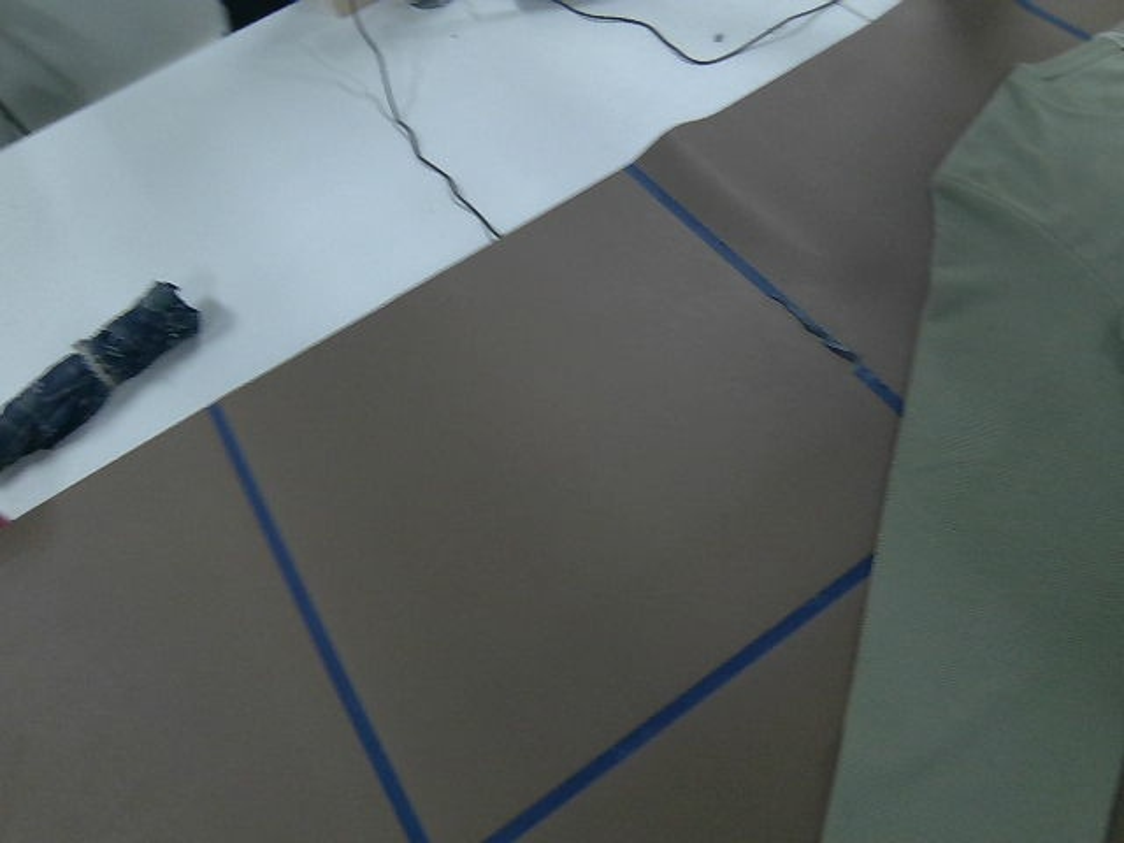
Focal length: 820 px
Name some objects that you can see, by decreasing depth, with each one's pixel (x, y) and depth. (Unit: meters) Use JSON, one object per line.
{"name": "dark blue wrapped bundle", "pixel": [74, 389], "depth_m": 0.761}
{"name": "green cloth", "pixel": [987, 701], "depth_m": 0.456}

